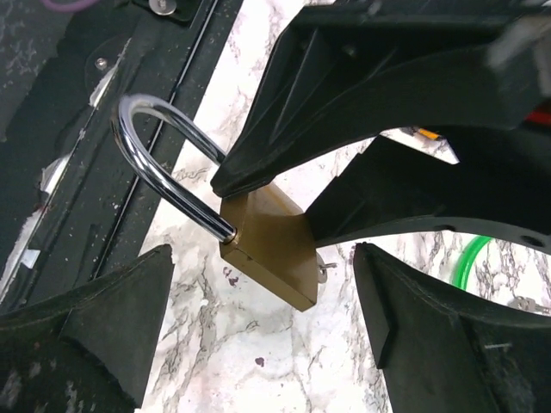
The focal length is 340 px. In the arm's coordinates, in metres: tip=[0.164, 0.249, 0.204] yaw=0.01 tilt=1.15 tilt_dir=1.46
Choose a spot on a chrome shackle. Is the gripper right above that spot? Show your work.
Chrome shackle: pixel (157, 179)
Spot straight below the gripper: (264, 253)
Gap right in the image ≈ -0.043 m
Gap up in the image ≈ 0.019 m
Image right, in the arm's axes = (cos(yaw), sin(yaw)) = (cos(0.01), sin(0.01)) = (1.000, 0.010)
Image up, in the arm's axes = (-sin(yaw), cos(yaw)) = (-0.010, 1.000)
Move = gap right × image right + gap up × image up = -0.043 × (1.000, 0.010) + 0.019 × (-0.010, 1.000) = (-0.043, 0.019) m
Goal = tip + move = (0.164, 0.249) + (-0.043, 0.019) = (0.121, 0.268) m
Length of the move = √((-0.043)² + 0.019²) = 0.047 m
Lined up (within 0.02 m)? 0.047 ≥ 0.02, so no
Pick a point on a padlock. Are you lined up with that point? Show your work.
Padlock: pixel (275, 249)
Spot straight below the gripper: (264, 253)
Gap right in the image ≈ 0.004 m
Gap up in the image ≈ 0.001 m
Image right, in the arm's axes = (cos(yaw), sin(yaw)) = (cos(0.01), sin(0.01)) = (1.000, 0.010)
Image up, in the arm's axes = (-sin(yaw), cos(yaw)) = (-0.010, 1.000)
Move = gap right × image right + gap up × image up = 0.004 × (1.000, 0.010) + 0.001 × (-0.010, 1.000) = (0.004, 0.001) m
Goal = tip + move = (0.164, 0.249) + (0.004, 0.001) = (0.168, 0.250) m
Length of the move = √(0.004² + 0.001²) = 0.004 m
Lined up (within 0.02 m)? 0.004 < 0.02, so yes
